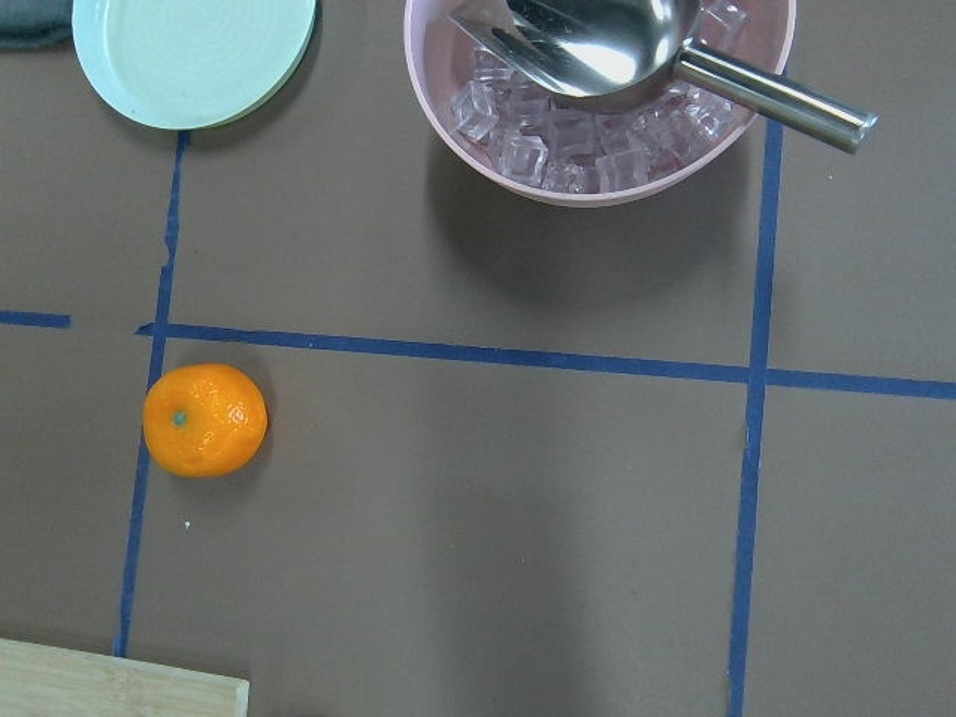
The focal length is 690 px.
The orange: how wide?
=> Approx. 73 millimetres
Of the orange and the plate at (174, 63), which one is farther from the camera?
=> The plate
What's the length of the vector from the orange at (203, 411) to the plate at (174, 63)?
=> Approx. 263 millimetres
